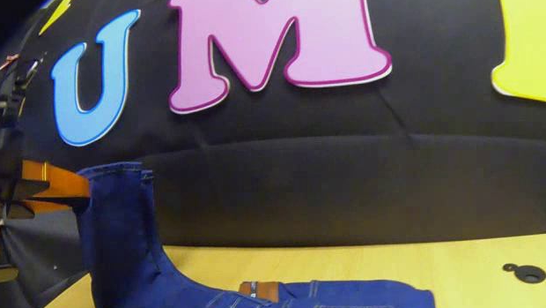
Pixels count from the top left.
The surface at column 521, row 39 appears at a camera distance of 28 cm.
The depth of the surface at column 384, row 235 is 45 cm.
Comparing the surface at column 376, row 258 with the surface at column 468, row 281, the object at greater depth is the surface at column 376, row 258.
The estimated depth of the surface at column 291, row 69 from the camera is 41 cm.
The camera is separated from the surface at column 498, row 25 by 29 cm.
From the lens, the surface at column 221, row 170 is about 50 cm away.
